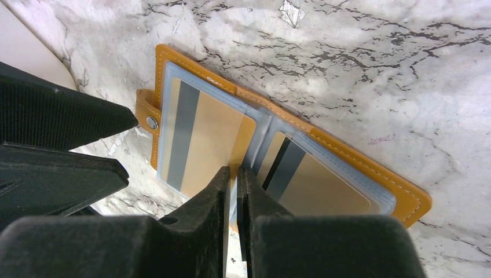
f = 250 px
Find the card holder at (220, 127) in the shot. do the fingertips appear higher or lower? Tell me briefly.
In the shot, the fingertips appear lower than the card holder at (220, 127).
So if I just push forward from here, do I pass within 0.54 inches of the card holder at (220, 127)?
no
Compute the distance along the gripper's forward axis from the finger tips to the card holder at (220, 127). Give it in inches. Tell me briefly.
0.6 inches or so.
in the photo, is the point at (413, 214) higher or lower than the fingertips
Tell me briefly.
The point at (413, 214) is lower in the photo.
